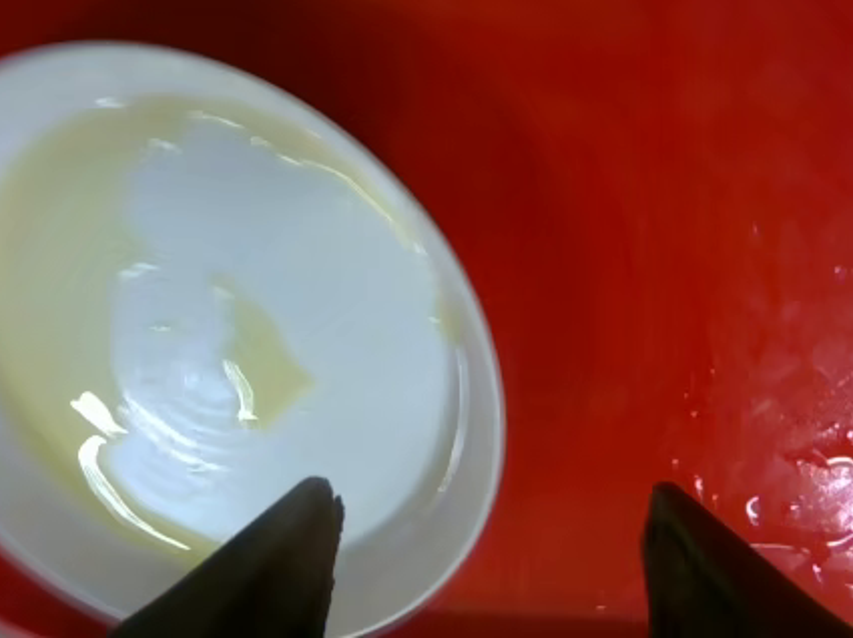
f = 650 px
1. Next target the red tray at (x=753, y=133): what gripper-frame move gets the fingertips there? No need to be exact. Tell me briefly.
3 in right, 1 in up and 3 in forward.
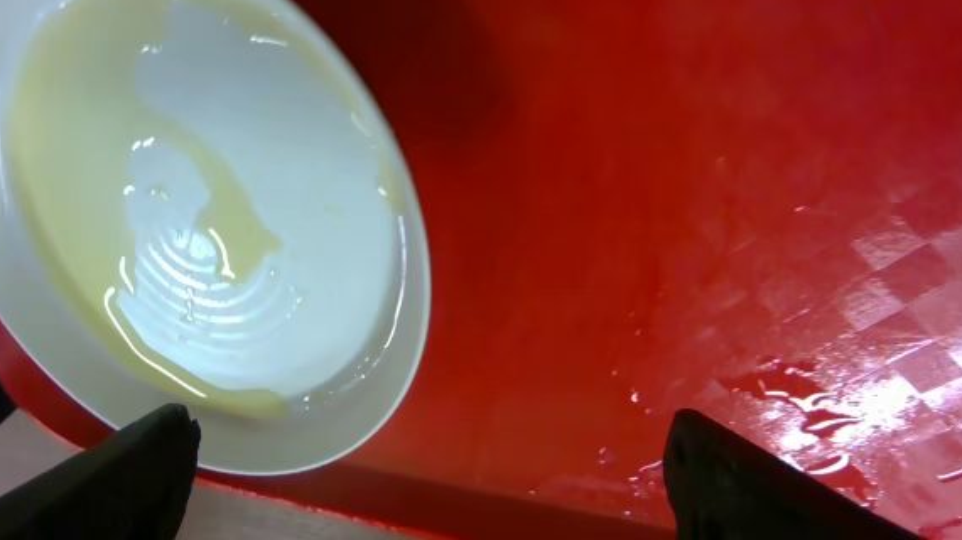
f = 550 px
2. Next target the red tray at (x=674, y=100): what gripper-frame move gets the fingertips there? No need to be exact. Tell me briefly.
2 in right, 2 in up and 3 in forward.
